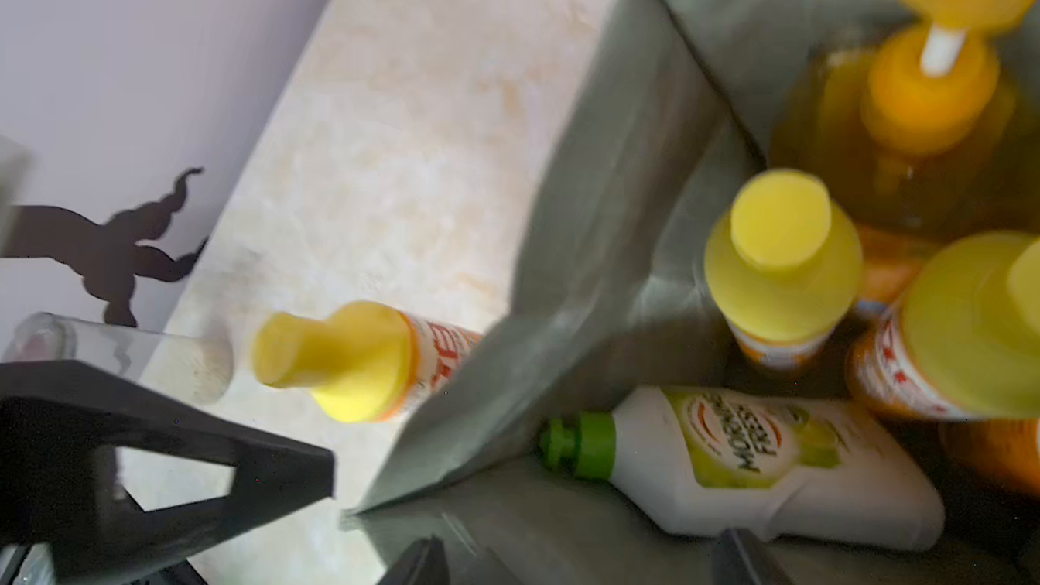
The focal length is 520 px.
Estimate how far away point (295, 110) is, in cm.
60.9
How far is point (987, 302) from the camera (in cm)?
13.9
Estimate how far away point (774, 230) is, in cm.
15.2
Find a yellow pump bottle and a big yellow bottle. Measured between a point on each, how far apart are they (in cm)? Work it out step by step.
Yellow pump bottle: pixel (911, 124), depth ≈ 16.1 cm
Big yellow bottle: pixel (1010, 328), depth ≈ 13.4 cm
Offset in the image plane ≈ 5.7 cm
Depth offset = 16.1 − 13.4 = 2.7 cm
Distance = √(offset in the image plane² + depth offset²) = √(5.7² + 2.7²) = 6.3 cm
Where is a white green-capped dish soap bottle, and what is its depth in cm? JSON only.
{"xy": [720, 460], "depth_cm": 25.6}
